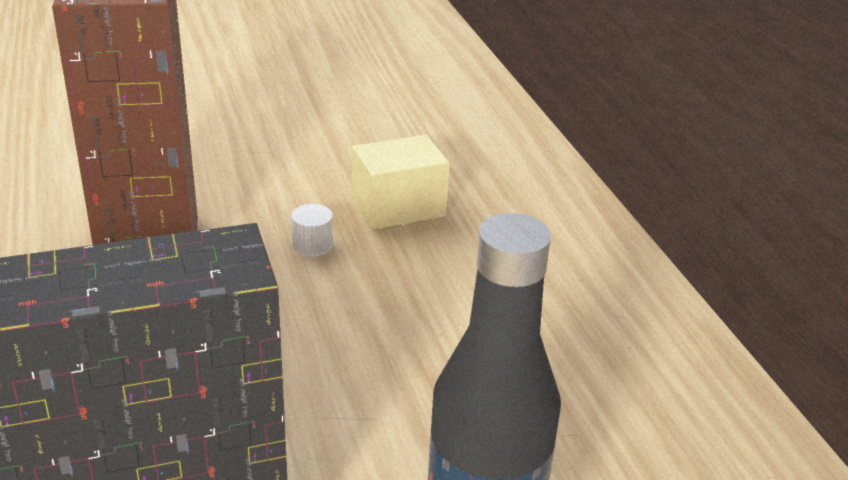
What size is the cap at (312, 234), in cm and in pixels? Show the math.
True size ≈ 4.0 cm
Endpoints: (312, 204), (312, 255)
Size in pixels = 255 - 204 = 51 px
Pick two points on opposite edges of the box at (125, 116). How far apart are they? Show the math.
True size ≈ 7.6 cm
Endpoints: (72, 122), (186, 111)
Size in pixels = √((186 - 72)² + (122 - 111)²) = 115 px
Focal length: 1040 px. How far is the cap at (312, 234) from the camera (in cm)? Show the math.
Depth = focal length × true size / size in pixels = 1040 × 4.0 / 51 = 81.6 cm
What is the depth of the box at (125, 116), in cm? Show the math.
Depth = focal length × true size / size in pixels = 1040 × 7.6 / 115 = 68.7 cm
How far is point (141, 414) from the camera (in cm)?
48.1
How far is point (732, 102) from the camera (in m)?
2.558
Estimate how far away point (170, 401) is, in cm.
48.2
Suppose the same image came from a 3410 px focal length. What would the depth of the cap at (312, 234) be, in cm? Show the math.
Depth = focal length × true size / size in pixels = 3410 × 4.0 / 51 = 267.5 cm
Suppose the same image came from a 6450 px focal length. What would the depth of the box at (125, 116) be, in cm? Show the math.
Depth = focal length × true size / size in pixels = 6450 × 7.6 / 115 = 426.3 cm
